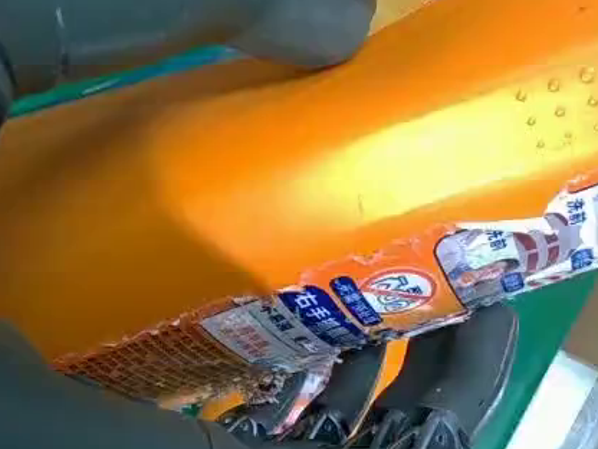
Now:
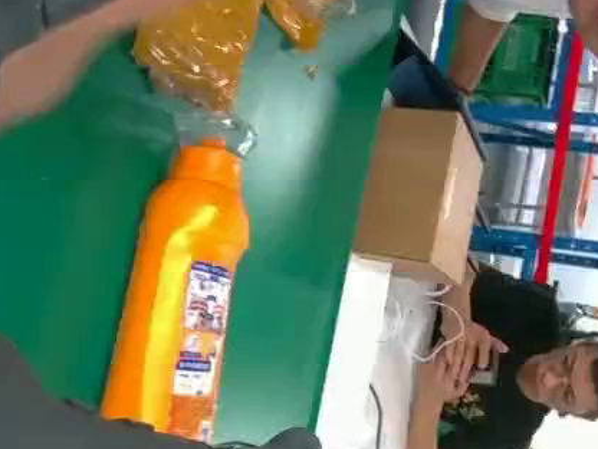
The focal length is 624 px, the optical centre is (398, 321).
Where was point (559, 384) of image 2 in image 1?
out of view
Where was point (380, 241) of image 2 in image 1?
[593, 349]
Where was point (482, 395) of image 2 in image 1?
out of view
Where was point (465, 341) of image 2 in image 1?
out of view
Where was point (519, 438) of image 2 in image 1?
out of view
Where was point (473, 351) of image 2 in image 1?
out of view
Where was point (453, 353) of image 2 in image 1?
out of view
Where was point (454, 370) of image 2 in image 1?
out of view
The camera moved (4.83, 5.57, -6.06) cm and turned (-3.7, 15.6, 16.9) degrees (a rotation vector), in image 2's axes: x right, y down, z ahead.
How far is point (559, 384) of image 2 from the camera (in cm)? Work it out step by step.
Same point in image 1: out of view, so can't triangulate
Estimated depth ≈ 140.9 cm
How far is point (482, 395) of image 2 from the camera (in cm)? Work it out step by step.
Same point in image 1: out of view, so can't triangulate
Estimated depth ≈ 156.8 cm
